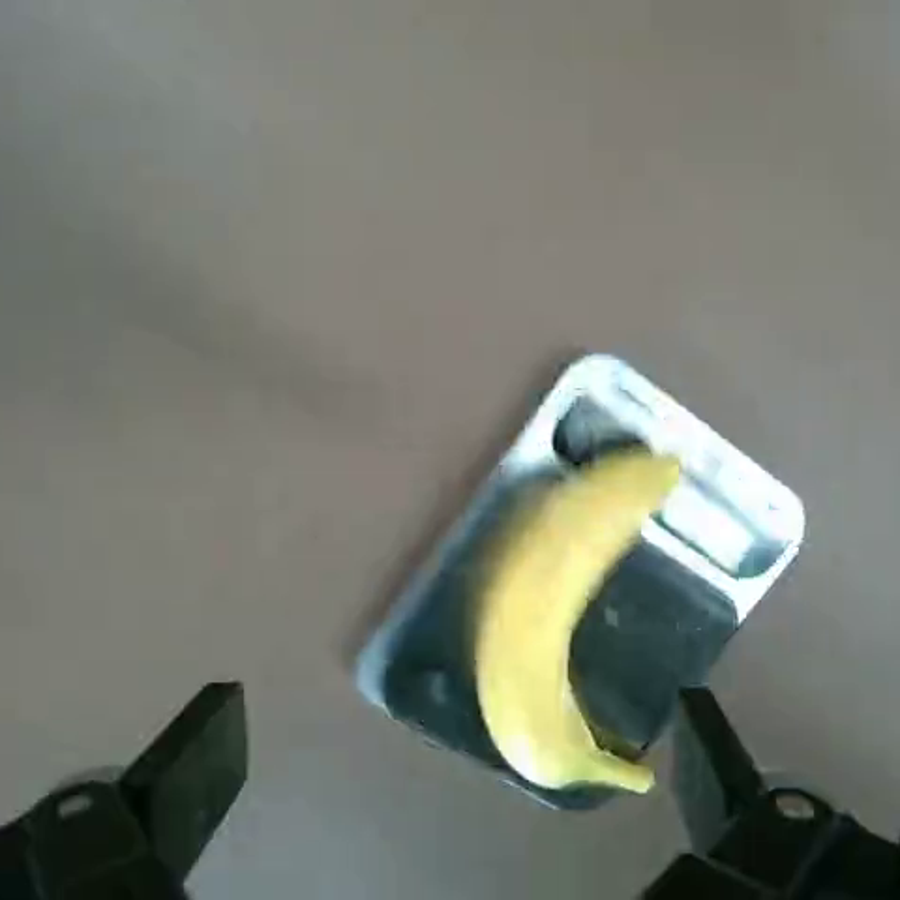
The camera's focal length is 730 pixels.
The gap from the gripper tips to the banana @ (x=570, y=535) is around 7.0 inches.
